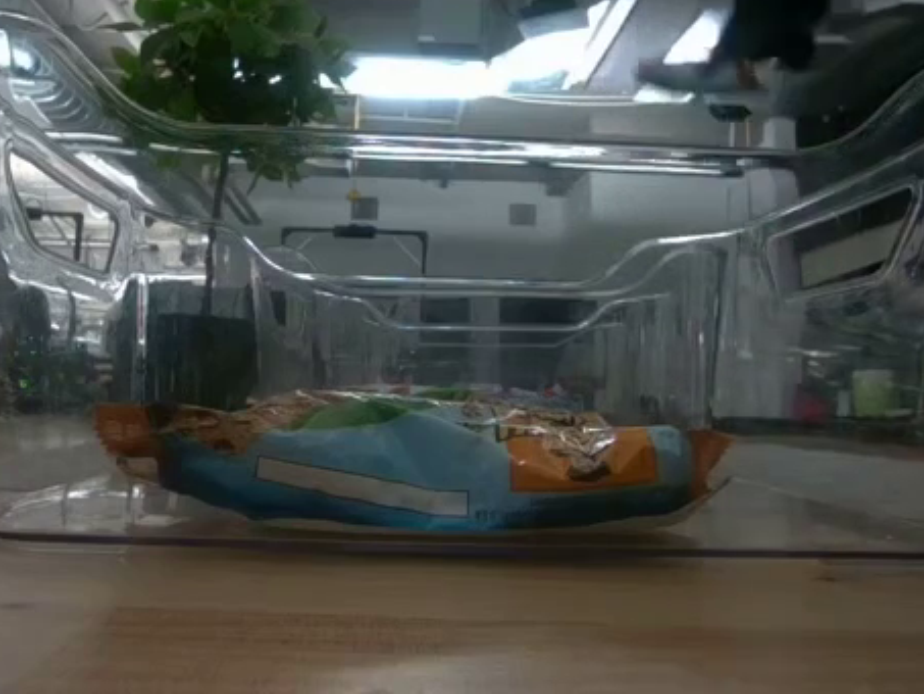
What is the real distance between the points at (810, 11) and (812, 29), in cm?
3.6
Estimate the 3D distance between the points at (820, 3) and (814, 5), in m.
0.01
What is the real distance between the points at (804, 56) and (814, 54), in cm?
1.2
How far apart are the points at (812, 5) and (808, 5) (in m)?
0.01
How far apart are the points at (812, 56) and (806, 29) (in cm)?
2.3
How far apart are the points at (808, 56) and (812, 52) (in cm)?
0.4
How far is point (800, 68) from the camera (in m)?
0.59
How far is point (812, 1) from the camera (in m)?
0.54
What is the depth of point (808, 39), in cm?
57.6
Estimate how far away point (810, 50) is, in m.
0.57
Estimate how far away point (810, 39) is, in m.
0.57
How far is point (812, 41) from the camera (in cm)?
57.3
